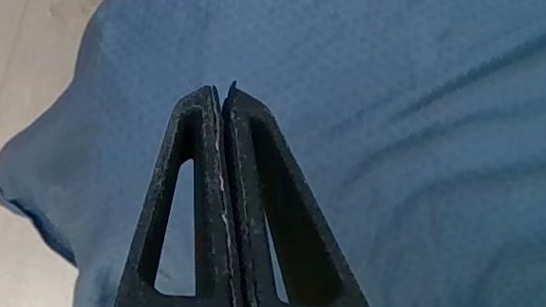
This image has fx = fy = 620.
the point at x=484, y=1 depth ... 42 cm.
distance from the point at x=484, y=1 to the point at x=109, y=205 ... 28 cm.
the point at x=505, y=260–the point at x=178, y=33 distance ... 25 cm.
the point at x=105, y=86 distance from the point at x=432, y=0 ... 22 cm.
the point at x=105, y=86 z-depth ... 38 cm.
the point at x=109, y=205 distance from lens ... 41 cm.
